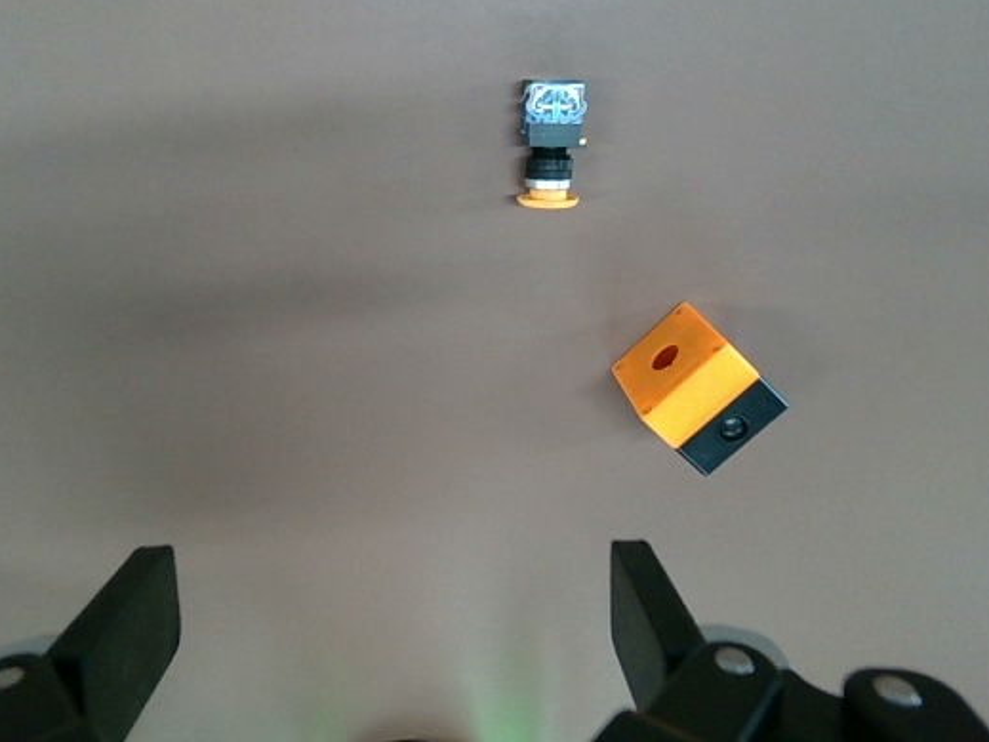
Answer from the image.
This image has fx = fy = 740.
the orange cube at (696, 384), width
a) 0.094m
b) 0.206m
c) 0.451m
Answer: a) 0.094m
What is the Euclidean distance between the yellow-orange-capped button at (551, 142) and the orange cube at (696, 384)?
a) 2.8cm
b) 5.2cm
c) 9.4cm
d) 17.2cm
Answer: d) 17.2cm
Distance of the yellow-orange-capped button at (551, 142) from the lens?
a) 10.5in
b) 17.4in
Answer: b) 17.4in
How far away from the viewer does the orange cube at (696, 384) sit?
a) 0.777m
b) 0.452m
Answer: b) 0.452m
